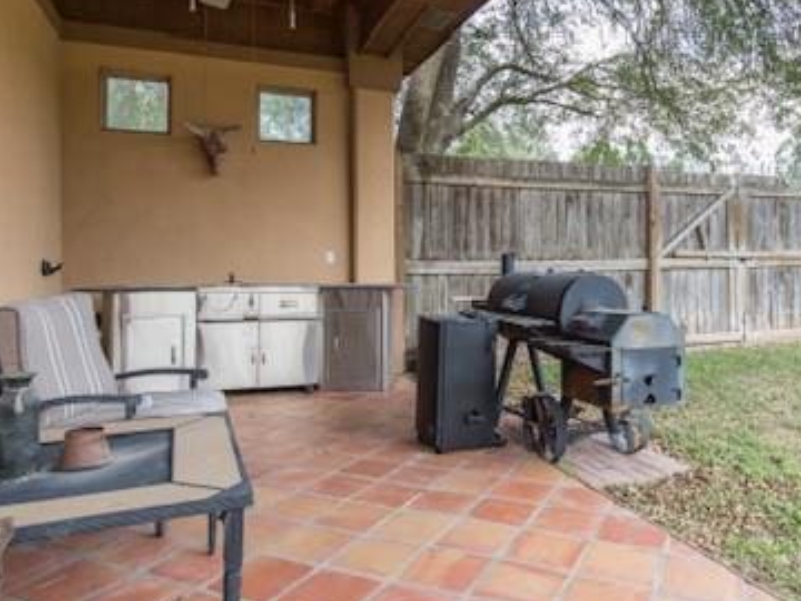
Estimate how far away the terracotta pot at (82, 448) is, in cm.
185.4
